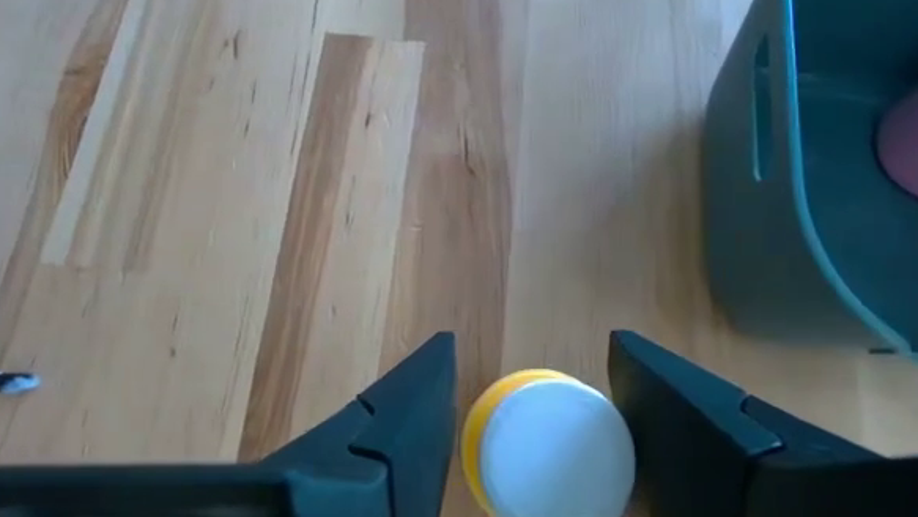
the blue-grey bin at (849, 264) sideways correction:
right 0.13 m
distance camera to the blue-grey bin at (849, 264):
0.20 m
